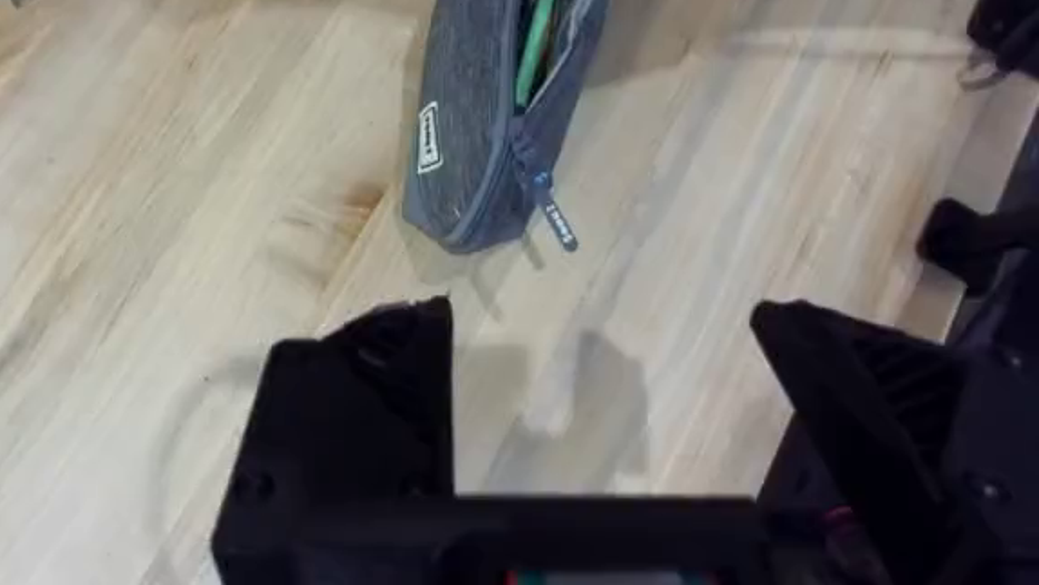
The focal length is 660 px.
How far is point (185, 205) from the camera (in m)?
0.395
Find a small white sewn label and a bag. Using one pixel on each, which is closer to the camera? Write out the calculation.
Small white sewn label: at (429, 162), depth: about 36.7 cm
Bag: at (493, 115), depth: about 32.8 cm
Comparison: 32.8 < 36.7
Closer to the camera: bag
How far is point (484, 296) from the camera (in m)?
0.403
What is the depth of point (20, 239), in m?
0.382
